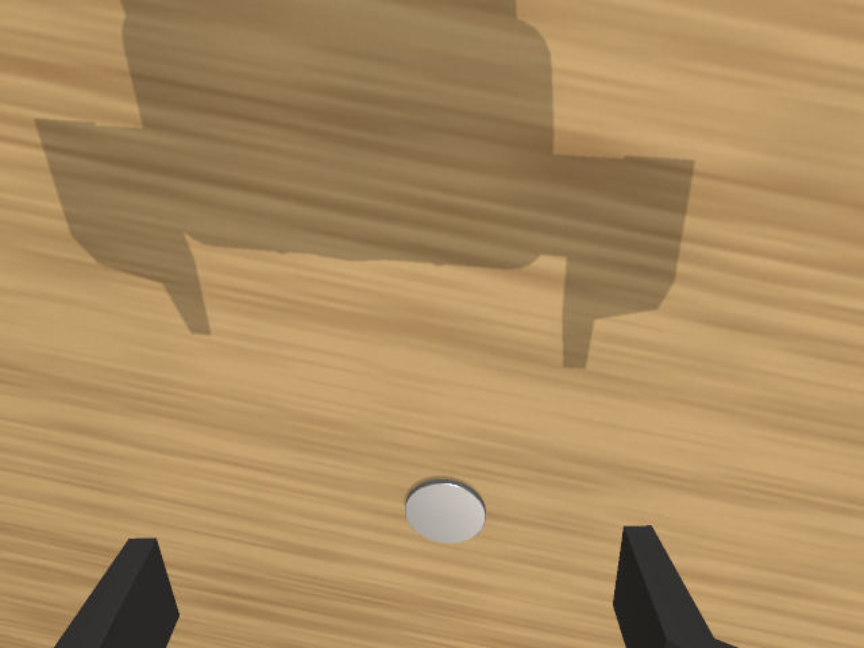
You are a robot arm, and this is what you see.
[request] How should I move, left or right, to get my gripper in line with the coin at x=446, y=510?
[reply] From what I can see, right.
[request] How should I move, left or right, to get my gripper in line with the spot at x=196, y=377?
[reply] From what I can see, left.
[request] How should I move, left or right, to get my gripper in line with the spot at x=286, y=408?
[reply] From what I can see, left.
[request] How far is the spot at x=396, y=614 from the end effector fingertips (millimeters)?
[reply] roughly 97 mm
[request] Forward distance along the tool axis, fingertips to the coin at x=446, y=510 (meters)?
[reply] 0.05 m ahead.
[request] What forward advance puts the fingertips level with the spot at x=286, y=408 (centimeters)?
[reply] 5 cm ahead.
